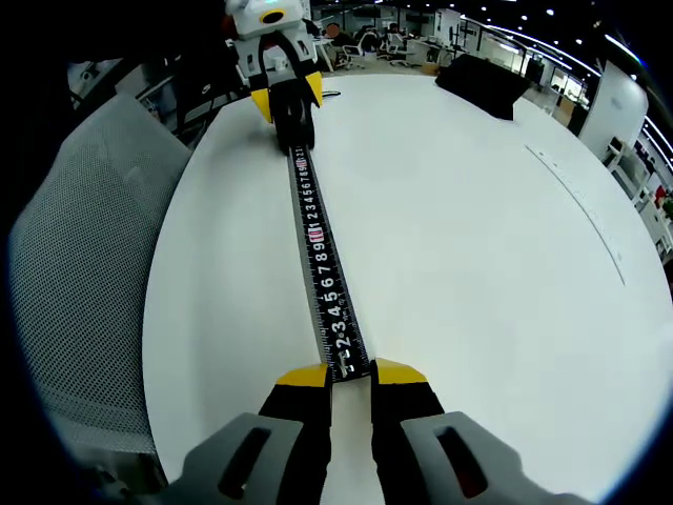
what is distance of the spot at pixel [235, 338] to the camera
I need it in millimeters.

136 mm

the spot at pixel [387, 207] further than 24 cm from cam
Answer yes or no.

no

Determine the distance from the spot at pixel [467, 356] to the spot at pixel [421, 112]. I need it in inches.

14.8 in

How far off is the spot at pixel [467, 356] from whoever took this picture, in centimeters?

12.3 cm

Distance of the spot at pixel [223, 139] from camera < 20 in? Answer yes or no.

yes

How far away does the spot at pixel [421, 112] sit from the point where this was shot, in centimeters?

31.3 cm

